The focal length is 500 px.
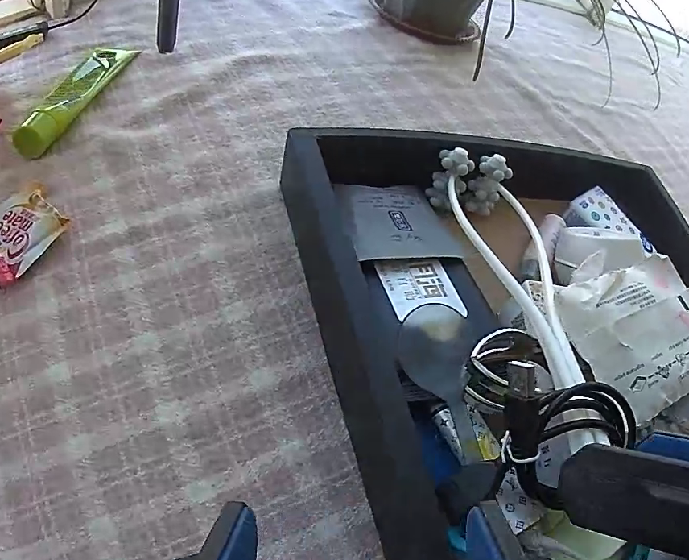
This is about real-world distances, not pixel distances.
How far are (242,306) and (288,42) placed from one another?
0.946ft

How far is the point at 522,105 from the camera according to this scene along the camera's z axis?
45.9 cm

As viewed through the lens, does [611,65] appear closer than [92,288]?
No

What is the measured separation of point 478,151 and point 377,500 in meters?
0.228

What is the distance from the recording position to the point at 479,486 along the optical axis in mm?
186

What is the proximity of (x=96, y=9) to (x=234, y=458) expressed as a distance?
0.469m

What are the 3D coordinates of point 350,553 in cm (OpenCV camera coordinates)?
(0.2, 12.0, 19.5)

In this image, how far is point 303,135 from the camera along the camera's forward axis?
271mm

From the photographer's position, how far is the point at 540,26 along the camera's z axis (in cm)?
64.3

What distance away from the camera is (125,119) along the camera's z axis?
31.9 cm

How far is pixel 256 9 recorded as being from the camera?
0.453m

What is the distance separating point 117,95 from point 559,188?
347 mm

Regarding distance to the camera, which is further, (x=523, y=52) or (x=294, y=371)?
(x=523, y=52)

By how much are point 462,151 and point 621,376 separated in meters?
0.165

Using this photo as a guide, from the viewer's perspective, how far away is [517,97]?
18.39 inches

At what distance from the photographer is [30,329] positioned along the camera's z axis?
21.9 centimetres

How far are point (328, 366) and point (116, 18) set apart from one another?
0.411 meters

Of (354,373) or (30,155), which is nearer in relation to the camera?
(354,373)

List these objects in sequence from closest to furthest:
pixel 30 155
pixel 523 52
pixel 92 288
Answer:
pixel 92 288, pixel 30 155, pixel 523 52

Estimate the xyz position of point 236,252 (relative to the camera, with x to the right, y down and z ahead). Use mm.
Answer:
(-60, -16, 273)

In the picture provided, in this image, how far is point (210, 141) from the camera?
32.0 centimetres

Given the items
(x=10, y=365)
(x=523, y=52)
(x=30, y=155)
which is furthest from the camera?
(x=523, y=52)

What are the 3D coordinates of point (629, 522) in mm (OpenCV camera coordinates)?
(61, 49, 83)
